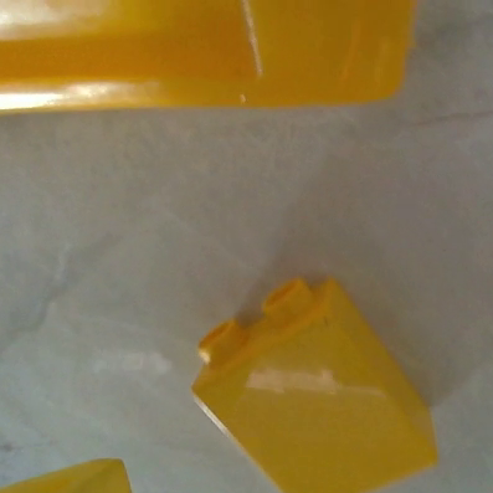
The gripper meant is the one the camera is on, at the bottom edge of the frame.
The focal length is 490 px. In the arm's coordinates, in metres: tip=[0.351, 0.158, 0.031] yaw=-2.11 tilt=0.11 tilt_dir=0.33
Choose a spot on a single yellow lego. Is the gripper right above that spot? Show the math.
Single yellow lego: at (312, 402)
Going straight down, the gripper lands at: (320, 473)
Gap right in the image ≈ -0.002 m
Gap up in the image ≈ 0.016 m
Image right, in the arm's axes = (cos(yaw), sin(yaw)) = (cos(-2.11), sin(-2.11)) = (-0.513, -0.858)
Image up, in the arm's axes = (-sin(yaw), cos(yaw)) = (0.858, -0.513)
Move = gap right · image right + gap up · image up = -0.002 · (-0.513, -0.858) + 0.016 · (0.858, -0.513) = (0.015, -0.006) m
Goal = tip + move = (0.351, 0.158) + (0.015, -0.006) = (0.366, 0.152) m
Length of the move = √(0.015² + (-0.006)²) = 0.016 m
Lined up (within 0.02 m)? 0.016 < 0.02, so yes
